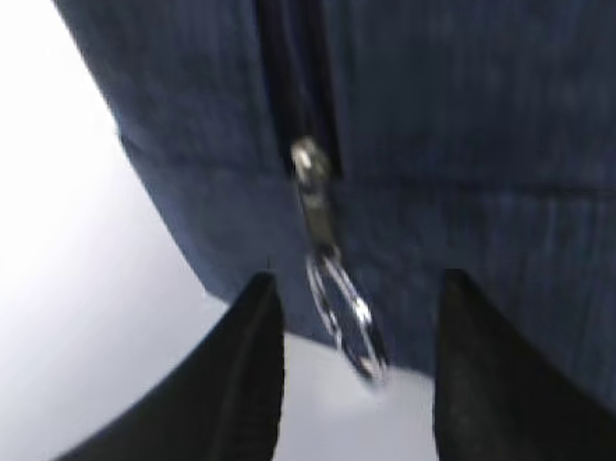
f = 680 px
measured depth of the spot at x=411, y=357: 16.6 centimetres.
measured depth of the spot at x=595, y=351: 13.0 centimetres.
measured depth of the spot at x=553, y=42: 8.2 centimetres.
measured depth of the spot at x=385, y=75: 9.4 centimetres.
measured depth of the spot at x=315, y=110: 10.9 centimetres.
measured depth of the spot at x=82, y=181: 28.1 centimetres.
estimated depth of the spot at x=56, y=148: 30.0 centimetres.
